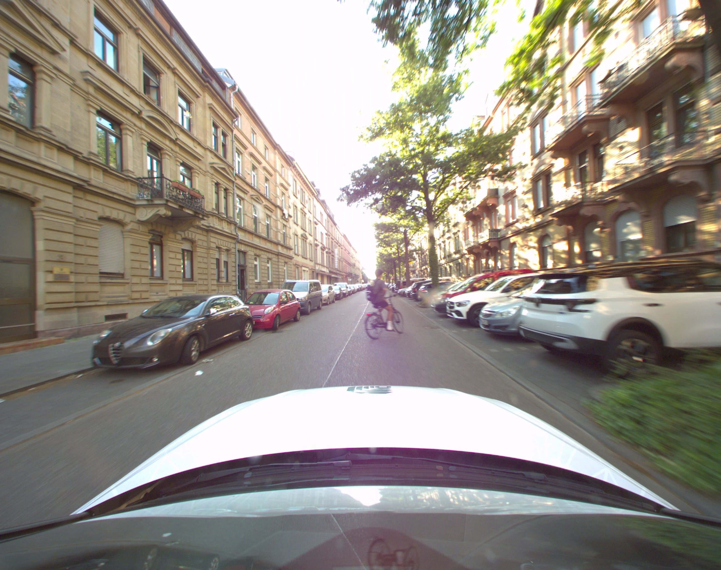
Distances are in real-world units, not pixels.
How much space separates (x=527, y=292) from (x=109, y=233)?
526 inches

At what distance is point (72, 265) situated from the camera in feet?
26.8

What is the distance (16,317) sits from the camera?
285 inches

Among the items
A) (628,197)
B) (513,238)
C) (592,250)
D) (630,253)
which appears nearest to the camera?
(628,197)

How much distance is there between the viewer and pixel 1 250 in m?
7.42

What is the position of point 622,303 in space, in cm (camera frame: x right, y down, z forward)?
(374, 29, 394)

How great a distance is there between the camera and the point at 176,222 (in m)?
12.4

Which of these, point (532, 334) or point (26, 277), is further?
point (26, 277)

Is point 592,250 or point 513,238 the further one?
point 513,238

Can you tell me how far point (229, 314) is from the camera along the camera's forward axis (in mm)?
7318

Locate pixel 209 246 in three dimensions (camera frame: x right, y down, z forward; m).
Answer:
(-8.64, -2.01, 14.90)

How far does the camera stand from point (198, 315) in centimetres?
617

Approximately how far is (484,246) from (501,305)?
781 inches

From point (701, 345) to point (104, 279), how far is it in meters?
14.4

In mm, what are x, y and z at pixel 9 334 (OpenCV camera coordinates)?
(-9170, 1302, 6949)

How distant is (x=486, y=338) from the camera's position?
6966 mm

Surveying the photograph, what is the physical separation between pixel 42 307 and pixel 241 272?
1197cm

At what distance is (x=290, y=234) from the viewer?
2907 cm

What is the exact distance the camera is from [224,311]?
7.04 metres

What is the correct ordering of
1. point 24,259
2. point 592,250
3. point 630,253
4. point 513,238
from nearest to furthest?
1. point 24,259
2. point 630,253
3. point 592,250
4. point 513,238

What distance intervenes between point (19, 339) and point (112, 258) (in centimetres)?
357

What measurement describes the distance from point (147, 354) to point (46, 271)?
18.9 ft
